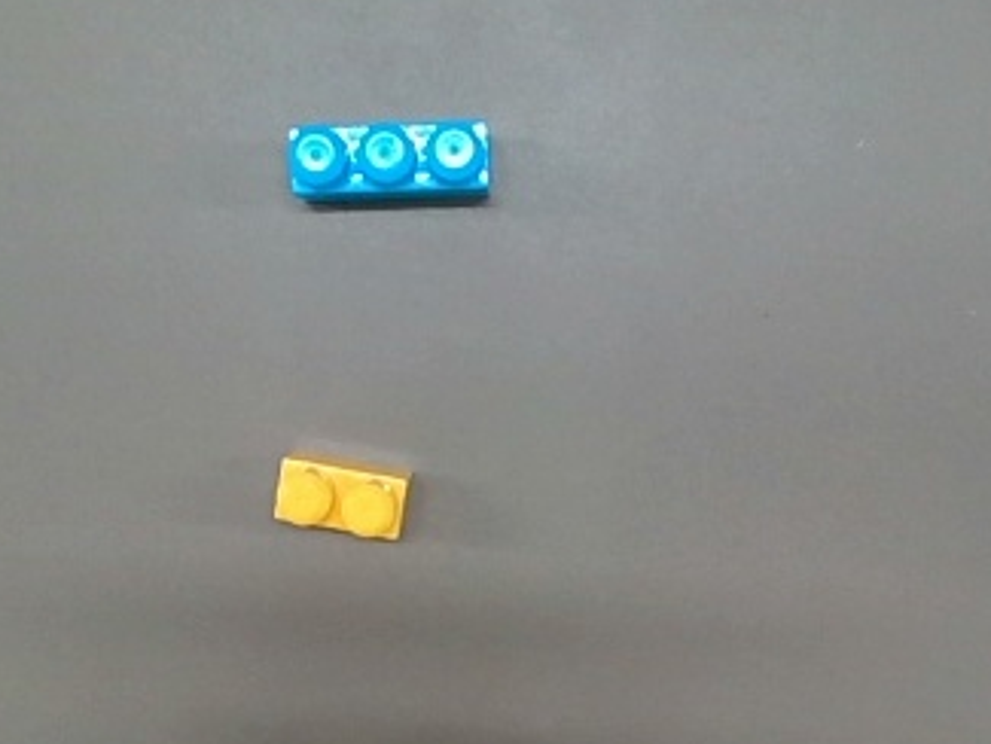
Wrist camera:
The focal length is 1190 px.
[request] Roughly how long would you say the block near [376, 160] is? Use centimeters. A rough figure will do. Leave out the unit.
[reply] 10
[request] What is the depth value of the block near [376, 160]? Use centimeters. A rough figure will do. Leave out the unit.
[reply] 55
[request] Verify: width of the block near [376, 160] > 2 cm? Return a boolean.
[reply] true
